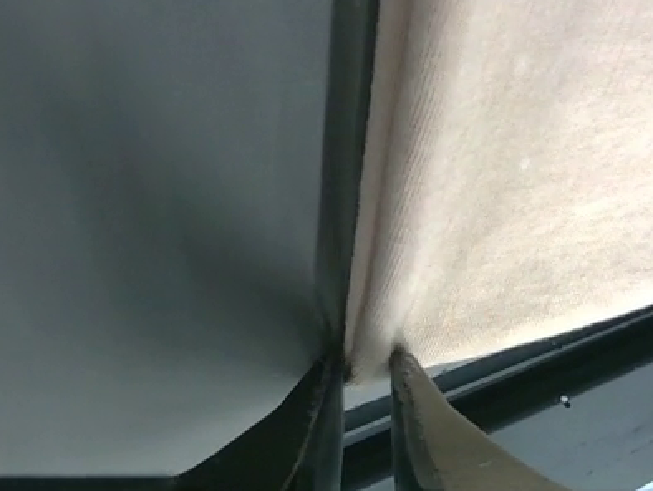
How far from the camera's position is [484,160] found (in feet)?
0.444

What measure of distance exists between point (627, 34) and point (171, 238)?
0.329ft

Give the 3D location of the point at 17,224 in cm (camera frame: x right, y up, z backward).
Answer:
(-4.4, 0.3, -9.5)

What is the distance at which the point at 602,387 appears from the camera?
0.229 meters

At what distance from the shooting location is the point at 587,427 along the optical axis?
244 millimetres

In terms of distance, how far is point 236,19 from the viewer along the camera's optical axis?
0.093 metres

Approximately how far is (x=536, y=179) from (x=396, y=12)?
0.058 m

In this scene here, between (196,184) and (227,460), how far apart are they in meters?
0.044

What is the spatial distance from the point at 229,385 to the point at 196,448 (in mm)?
17

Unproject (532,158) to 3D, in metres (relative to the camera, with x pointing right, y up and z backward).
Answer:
(0.046, 0.019, -0.143)

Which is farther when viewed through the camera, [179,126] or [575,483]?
[575,483]

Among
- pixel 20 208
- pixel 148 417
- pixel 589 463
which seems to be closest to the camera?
pixel 20 208

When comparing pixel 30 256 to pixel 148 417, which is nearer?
pixel 30 256

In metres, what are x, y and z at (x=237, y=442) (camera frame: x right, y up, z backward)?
(-0.013, -0.028, -0.092)

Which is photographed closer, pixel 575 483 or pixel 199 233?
pixel 199 233

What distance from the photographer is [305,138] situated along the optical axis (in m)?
0.115

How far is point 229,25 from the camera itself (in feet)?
0.304

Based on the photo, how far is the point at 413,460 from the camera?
0.084 meters

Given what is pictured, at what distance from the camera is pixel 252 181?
113 millimetres

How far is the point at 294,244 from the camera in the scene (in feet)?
0.424

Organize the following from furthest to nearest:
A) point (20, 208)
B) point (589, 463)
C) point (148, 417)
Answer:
point (589, 463) → point (148, 417) → point (20, 208)

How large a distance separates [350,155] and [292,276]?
0.028m

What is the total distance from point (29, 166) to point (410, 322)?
0.093 m
